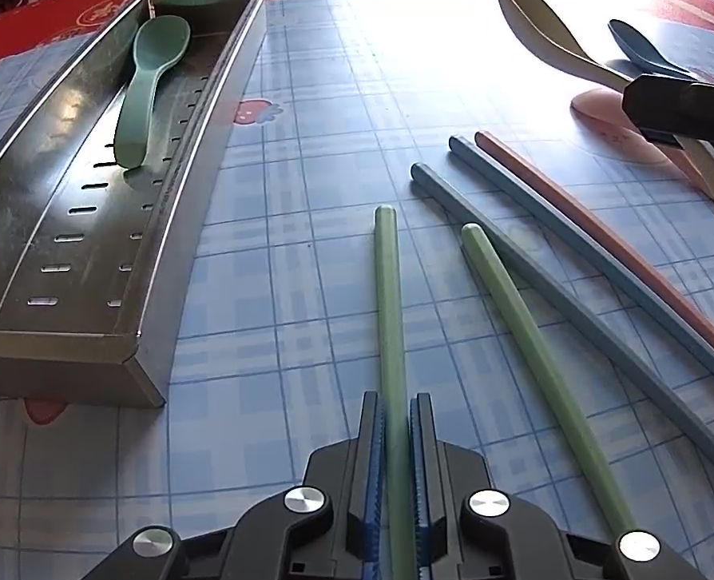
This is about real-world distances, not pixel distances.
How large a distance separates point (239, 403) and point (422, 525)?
0.241 ft

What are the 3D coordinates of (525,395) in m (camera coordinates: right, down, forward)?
(0.049, 0.031, 0.136)

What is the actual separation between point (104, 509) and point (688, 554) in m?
0.163

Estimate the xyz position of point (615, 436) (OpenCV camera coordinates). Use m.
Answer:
(0.075, 0.044, 0.126)

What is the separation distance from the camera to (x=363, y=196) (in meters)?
0.190

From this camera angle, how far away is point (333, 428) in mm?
131

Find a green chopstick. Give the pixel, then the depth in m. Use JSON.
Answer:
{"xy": [388, 300], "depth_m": 0.153}

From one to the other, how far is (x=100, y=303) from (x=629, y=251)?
0.193 meters

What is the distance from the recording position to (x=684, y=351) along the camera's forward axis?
0.144 meters

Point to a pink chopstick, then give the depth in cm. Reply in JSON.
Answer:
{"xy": [654, 284], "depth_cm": 15.7}

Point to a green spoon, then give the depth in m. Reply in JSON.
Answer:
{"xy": [147, 93], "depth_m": 0.213}

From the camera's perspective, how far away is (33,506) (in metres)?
0.111

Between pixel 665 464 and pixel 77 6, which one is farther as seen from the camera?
pixel 77 6

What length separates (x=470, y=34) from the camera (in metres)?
0.302

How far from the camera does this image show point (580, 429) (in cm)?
12.4

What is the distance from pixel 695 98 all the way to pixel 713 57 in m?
0.366

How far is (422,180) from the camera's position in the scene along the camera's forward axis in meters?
0.193

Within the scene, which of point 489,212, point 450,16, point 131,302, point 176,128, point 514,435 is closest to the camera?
point 131,302

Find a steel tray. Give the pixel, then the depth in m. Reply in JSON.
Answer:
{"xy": [22, 260], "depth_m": 0.169}

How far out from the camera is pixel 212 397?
5.38 inches

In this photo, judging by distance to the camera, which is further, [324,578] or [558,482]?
[558,482]
